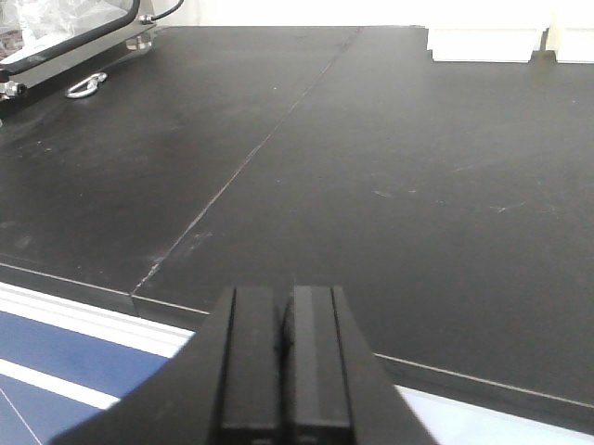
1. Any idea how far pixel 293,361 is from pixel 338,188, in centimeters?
34 cm
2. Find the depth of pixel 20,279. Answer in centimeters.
39 cm
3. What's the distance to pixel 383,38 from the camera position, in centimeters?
82 cm
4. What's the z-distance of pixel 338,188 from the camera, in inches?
17 in
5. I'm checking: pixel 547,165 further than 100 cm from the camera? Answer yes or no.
no
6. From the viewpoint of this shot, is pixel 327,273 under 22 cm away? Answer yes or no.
no
